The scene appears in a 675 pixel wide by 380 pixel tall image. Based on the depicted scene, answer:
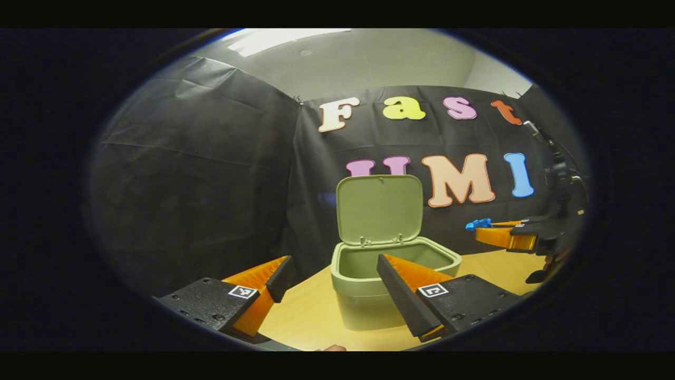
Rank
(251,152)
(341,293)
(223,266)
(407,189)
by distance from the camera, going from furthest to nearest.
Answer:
(251,152) → (223,266) → (407,189) → (341,293)

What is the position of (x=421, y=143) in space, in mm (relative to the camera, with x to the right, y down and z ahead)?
(399, -262, 693)

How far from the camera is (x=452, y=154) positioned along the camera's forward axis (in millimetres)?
622

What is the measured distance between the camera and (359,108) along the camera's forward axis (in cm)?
85.5

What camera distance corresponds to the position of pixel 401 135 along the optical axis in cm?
73.8

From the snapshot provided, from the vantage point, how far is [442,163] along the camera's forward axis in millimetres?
637

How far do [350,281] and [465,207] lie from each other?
697 millimetres

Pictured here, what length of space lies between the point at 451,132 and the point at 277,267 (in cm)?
90.0

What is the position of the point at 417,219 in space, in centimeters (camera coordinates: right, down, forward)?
(18.8, 7.2, 35.2)

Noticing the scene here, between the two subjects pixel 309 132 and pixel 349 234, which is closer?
pixel 349 234

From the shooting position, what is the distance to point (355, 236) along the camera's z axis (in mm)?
366

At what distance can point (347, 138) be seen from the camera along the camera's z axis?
2.821 ft

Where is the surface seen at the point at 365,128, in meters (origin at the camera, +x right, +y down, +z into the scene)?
(0.150, -0.386, 0.820)

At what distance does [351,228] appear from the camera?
1.191 ft

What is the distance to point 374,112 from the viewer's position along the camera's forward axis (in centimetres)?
81.4

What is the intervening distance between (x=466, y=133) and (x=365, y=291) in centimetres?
87.5

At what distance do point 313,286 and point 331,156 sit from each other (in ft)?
2.400

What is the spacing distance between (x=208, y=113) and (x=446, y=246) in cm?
128.3

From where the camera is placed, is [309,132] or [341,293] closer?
[341,293]

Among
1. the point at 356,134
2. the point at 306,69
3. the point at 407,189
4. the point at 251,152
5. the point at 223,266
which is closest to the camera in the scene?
the point at 407,189

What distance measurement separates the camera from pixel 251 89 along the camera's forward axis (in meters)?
0.658

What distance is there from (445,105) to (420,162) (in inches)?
17.61
